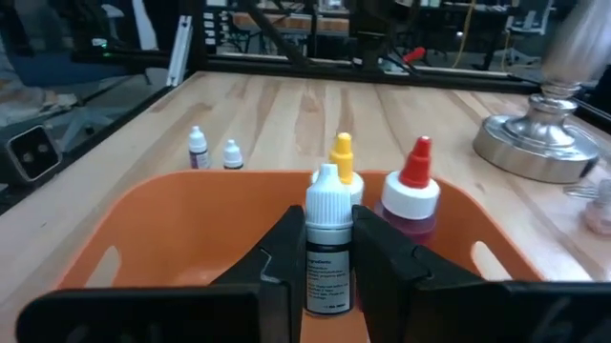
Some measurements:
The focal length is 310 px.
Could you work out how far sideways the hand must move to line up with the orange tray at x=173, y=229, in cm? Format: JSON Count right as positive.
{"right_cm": -9.4}
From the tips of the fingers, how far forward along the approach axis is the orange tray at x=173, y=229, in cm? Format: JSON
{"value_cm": 7.6}
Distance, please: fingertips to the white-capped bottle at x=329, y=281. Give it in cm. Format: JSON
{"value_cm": 2.1}
